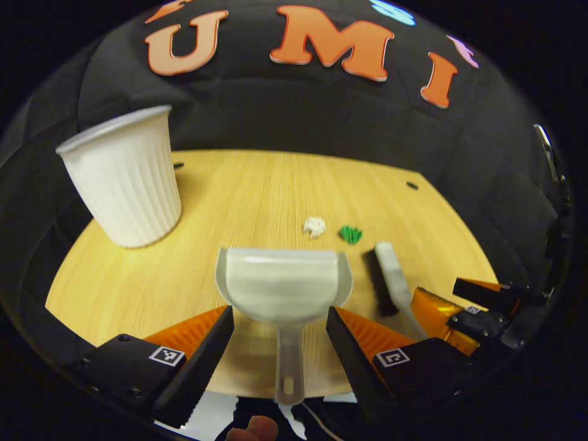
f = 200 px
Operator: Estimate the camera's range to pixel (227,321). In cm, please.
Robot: 11.5 centimeters.
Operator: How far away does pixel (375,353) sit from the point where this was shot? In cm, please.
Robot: That's 6.7 centimeters.
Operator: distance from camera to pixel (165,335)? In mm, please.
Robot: I'd say 72 millimeters.
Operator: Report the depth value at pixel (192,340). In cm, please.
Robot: The depth is 7.4 centimeters.
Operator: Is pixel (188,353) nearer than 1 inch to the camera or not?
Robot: no
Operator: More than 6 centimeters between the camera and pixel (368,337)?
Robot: yes
